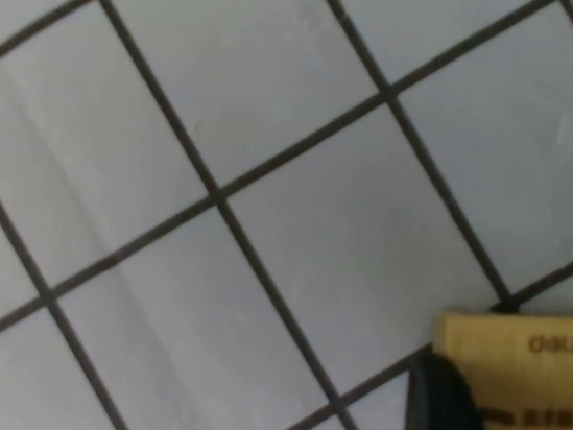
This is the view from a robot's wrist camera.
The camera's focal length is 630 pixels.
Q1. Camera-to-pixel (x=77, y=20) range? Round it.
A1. 6 inches

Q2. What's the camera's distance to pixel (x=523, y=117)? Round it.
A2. 6 inches

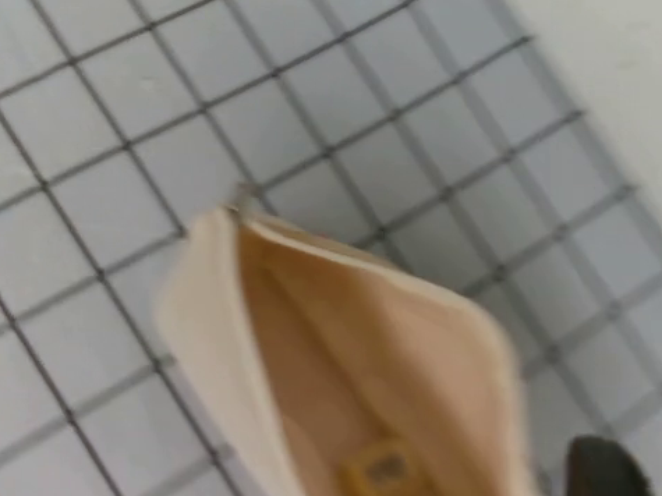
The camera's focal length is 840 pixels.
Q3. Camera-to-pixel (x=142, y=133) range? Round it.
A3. 17 inches

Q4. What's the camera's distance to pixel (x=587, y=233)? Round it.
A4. 18 inches

